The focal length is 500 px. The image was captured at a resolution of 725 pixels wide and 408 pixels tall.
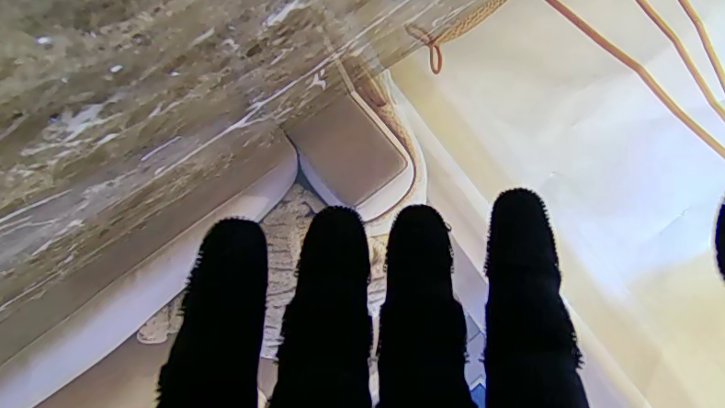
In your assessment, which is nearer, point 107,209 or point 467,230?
point 107,209

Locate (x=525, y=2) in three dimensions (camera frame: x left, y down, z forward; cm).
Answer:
(-18.9, -23.2, 57.4)

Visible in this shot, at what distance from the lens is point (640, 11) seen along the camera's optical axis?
22.86 inches

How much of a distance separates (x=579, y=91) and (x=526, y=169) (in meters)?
0.114

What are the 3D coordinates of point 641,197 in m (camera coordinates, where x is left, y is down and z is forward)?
(-0.308, -0.008, 0.531)

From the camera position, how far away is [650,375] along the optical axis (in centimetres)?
49.0

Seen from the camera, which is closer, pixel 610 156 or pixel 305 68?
pixel 305 68

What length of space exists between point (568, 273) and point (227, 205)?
0.356 metres

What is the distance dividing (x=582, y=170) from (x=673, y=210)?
0.368 feet

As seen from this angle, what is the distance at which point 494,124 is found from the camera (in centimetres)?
54.1

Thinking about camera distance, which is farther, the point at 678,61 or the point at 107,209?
the point at 678,61

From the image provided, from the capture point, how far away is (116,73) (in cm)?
18.1

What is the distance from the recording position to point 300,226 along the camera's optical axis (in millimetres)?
522

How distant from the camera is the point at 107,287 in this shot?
51.2 centimetres

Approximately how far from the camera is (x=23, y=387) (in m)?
0.504

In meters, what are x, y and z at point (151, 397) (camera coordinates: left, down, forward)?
(0.209, 0.193, 0.507)

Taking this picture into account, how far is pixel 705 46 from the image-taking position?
22.83 inches

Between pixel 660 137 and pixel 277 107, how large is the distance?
1.421 feet

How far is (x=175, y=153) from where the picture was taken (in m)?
0.325

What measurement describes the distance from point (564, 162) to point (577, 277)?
0.126m

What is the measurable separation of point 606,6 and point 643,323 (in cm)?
36.5
